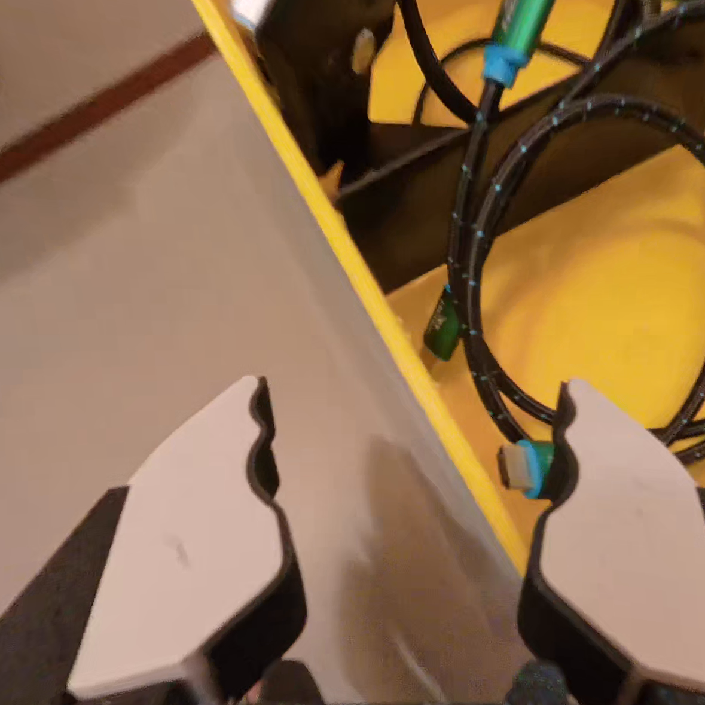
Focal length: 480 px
- What's the range from the camera to the grey tabletop at (29, 340)?
A) 0.255 m
B) 1.012 m
C) 0.508 m
- A
- Which object, pixel (628, 359) or the yellow plastic bin at (365, 272), has more distance to the camera?
A) the yellow plastic bin at (365, 272)
B) pixel (628, 359)
- B
- Roughly how far is the black switch box at (302, 11) from the green-shelled HDMI plug at (523, 464) in the actual scene?
A) 0.053 m
B) 0.090 m
C) 0.031 m
D) 0.152 m
- D
- how far between the grey tabletop at (29, 340) and the yellow plastic bin at (365, 272)
A) 0.122 m
B) 0.568 m
C) 0.203 m
D) 0.340 m
- C
